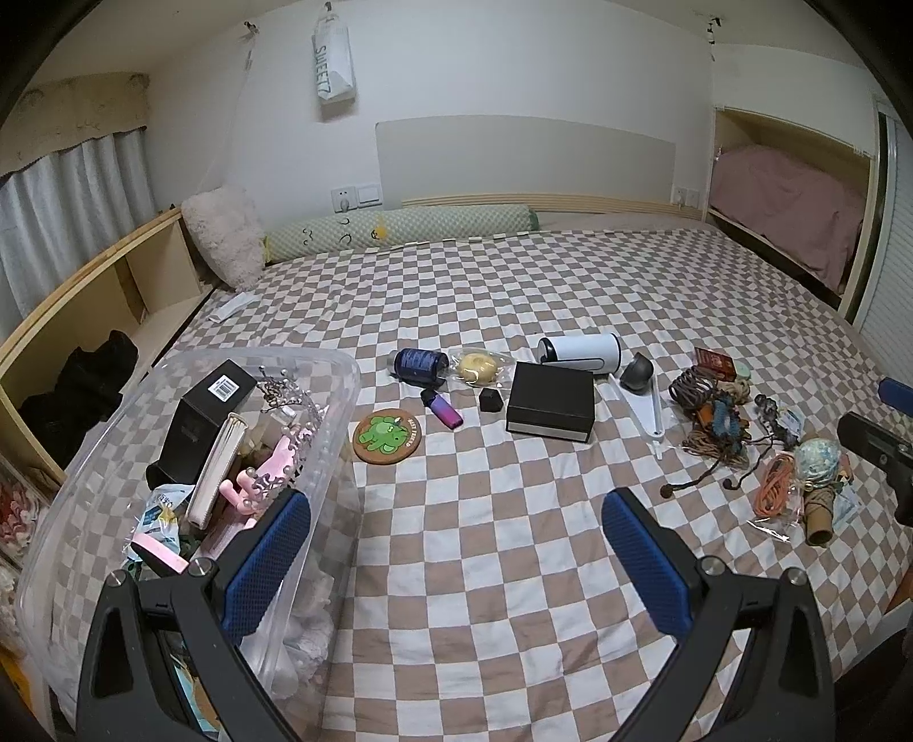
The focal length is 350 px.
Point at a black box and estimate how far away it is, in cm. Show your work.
Pixel: (553, 400)
Edges: (509, 395), (594, 407)
Size in the image = √((594 − 509)² + (407 − 395)²) = 86 px
Physical size ≈ 11.4 cm
Distance = focal length × physical size / size in the image = 350 × 11.4 / 86 = 46.4 cm
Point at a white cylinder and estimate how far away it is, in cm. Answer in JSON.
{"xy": [597, 354], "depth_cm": 51.9}
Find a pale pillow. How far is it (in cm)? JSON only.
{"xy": [226, 230], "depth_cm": 76.8}
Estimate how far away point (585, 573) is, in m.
0.313
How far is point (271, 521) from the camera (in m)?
0.085
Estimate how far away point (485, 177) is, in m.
1.054
